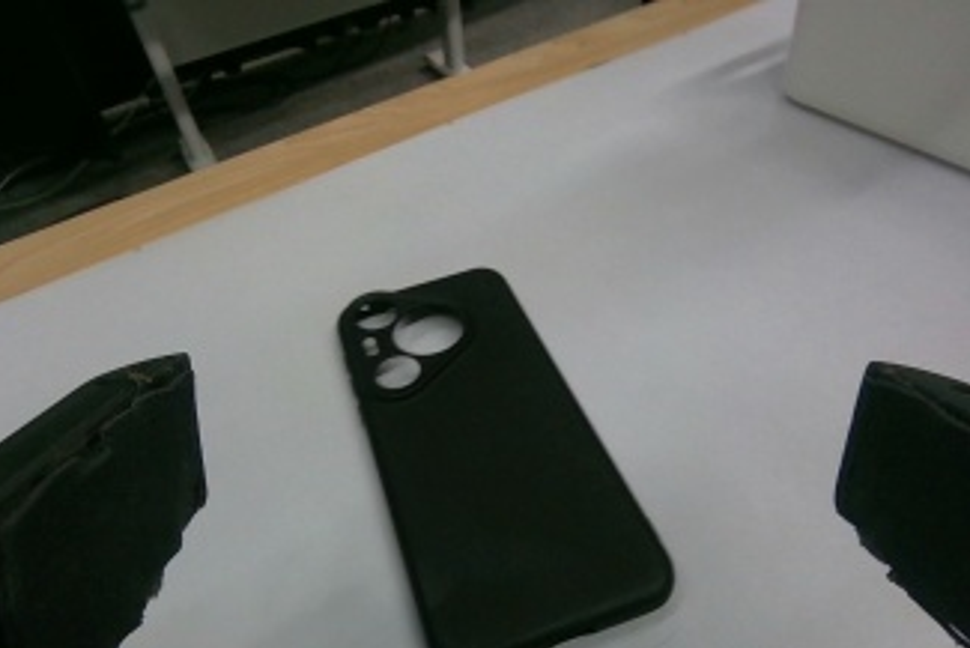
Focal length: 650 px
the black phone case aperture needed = 7 cm
